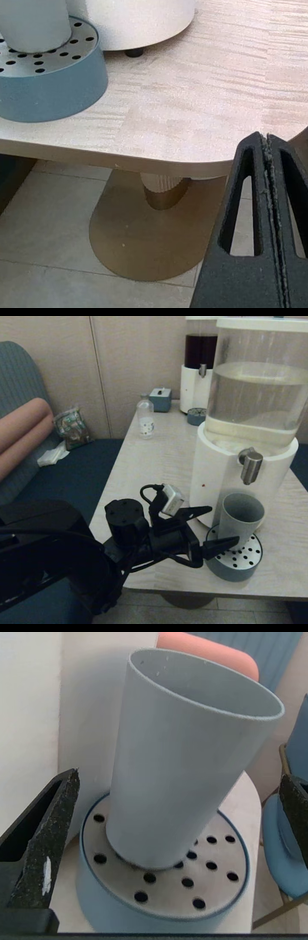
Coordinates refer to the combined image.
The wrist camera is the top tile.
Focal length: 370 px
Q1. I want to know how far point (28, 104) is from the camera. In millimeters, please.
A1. 357 millimeters.

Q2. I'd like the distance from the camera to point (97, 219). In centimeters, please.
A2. 116.6 centimeters.

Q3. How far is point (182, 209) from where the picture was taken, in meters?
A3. 1.151 meters.

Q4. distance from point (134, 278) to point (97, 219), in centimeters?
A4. 23.8 centimeters.

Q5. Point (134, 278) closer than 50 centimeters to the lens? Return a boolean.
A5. False

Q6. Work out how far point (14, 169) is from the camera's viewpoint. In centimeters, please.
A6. 120.1 centimeters.

